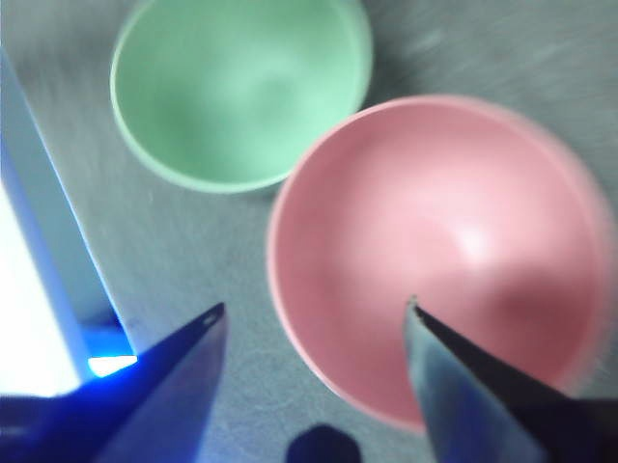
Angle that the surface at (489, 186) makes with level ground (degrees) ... 63
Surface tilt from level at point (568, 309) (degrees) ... 69
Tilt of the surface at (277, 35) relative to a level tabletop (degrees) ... 50
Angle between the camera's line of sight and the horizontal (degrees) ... 76
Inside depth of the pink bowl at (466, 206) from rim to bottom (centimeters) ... 7.4
